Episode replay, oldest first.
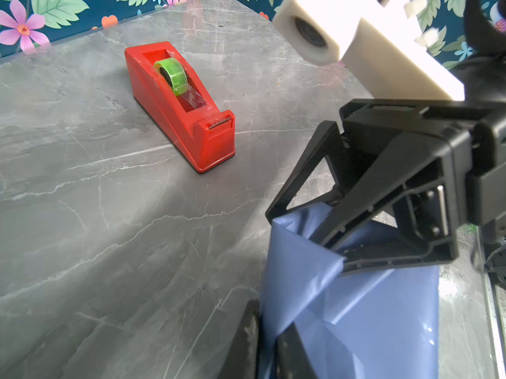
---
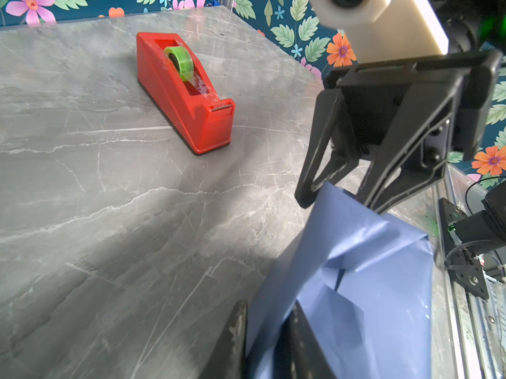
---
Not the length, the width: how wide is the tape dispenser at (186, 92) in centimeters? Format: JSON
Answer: {"estimate_cm": 7.9}
